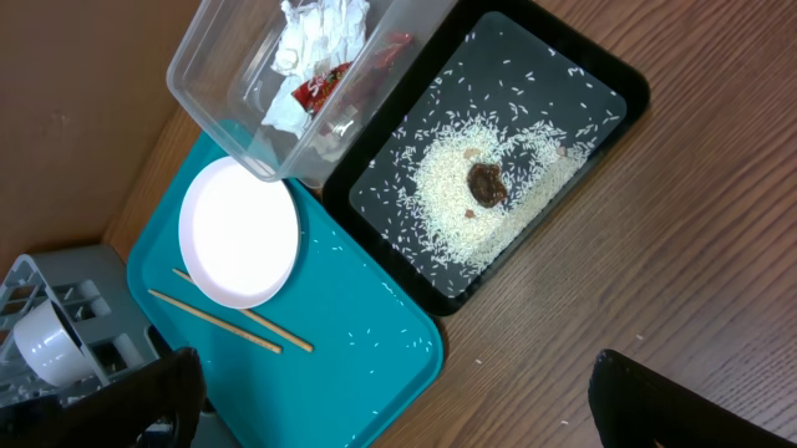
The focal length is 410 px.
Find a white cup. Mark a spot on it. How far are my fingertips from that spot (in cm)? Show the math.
Where the fingertips would meet: at (394, 370), depth ≈ 9.5 cm
White cup: at (50, 342), depth ≈ 48.2 cm
Forward = object depth - fingertip depth = 48.2 - 9.5 = 38.7 cm
Right of the fingertips ≈ -41.5 cm
Down from the fingertips ≈ 11.0 cm
Total distance = sqrt(forward^2 + right^2 + down^2) = sqrt(38.7^2 + (-41.5)^2 + 11.0^2) = 57.8 cm
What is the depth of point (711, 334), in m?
0.336
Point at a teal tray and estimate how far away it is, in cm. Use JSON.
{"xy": [375, 336], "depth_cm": 44.9}
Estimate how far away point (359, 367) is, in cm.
45.8
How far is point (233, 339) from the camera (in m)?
0.526
